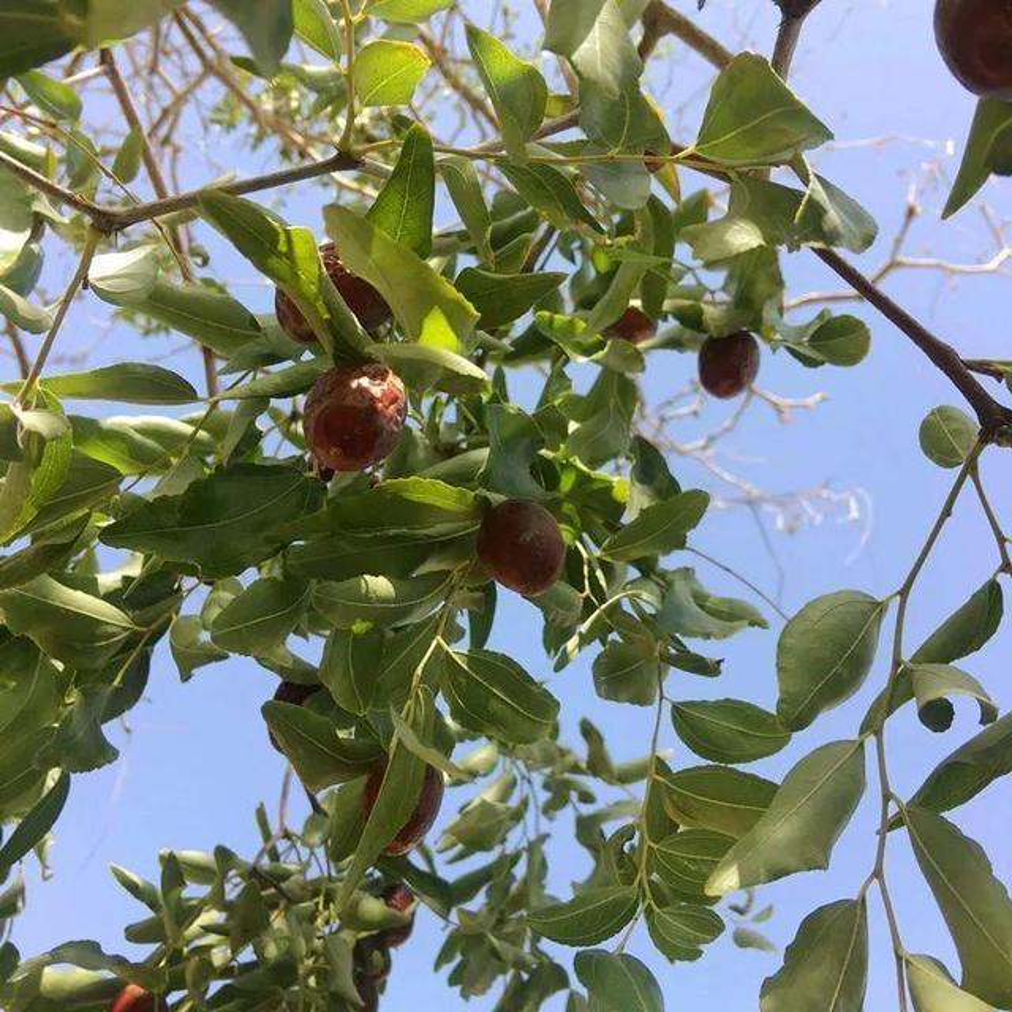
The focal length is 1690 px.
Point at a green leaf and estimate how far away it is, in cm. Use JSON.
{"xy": [220, 519], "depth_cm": 36.2}
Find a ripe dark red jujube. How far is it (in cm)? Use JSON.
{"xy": [348, 291], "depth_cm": 37.6}
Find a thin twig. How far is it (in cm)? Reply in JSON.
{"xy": [60, 317], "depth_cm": 35.9}
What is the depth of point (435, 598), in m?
0.382
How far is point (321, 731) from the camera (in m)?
0.394
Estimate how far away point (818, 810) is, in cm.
33.2
